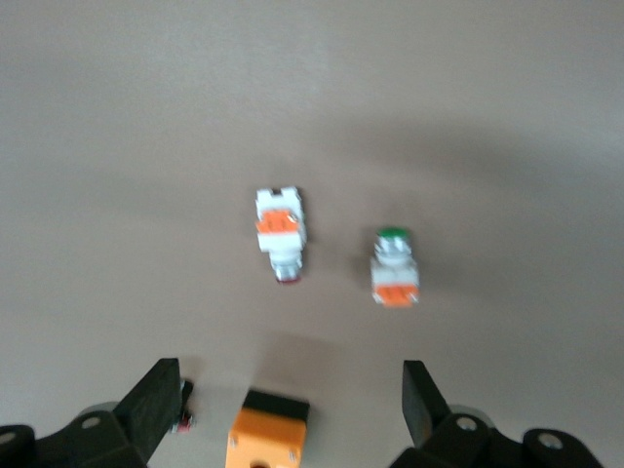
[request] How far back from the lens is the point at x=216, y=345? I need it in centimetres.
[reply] 40.2
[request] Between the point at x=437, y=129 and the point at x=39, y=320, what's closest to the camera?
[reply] point at x=437, y=129
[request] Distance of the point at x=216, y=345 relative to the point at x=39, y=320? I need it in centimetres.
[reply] 20.8
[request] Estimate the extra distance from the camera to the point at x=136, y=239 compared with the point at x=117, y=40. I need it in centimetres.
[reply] 5.8
